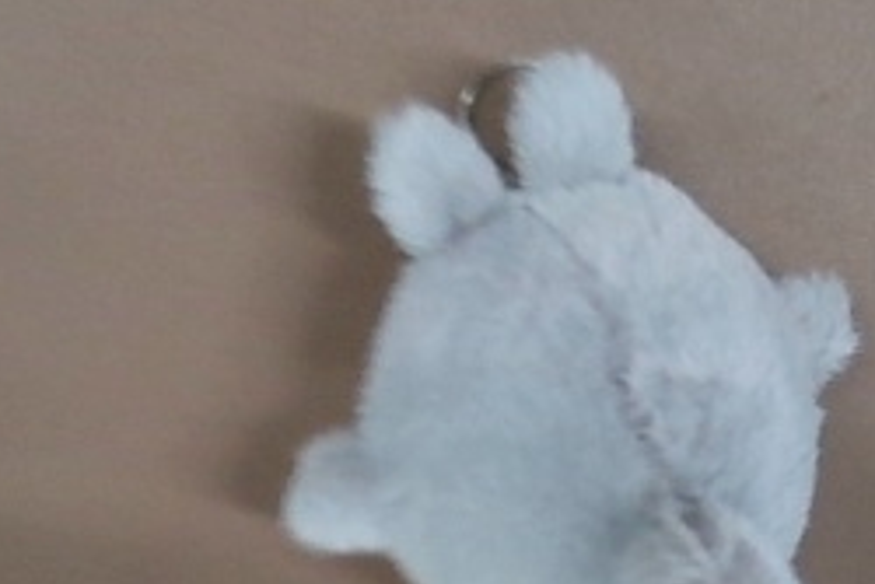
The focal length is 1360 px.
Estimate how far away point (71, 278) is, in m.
0.278
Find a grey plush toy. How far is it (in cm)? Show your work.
Location: (579, 428)
Edge pixels: (380, 318), (822, 424)
Size in the image = √((822 - 380)² + (424 - 318)²) = 455 px
Actual size ≈ 8.6 cm
Depth = focal length · actual size / size in the image = 1360 · 8.6 / 455 = 25.7 cm
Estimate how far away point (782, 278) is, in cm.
29.2
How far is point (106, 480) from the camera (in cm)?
29.0
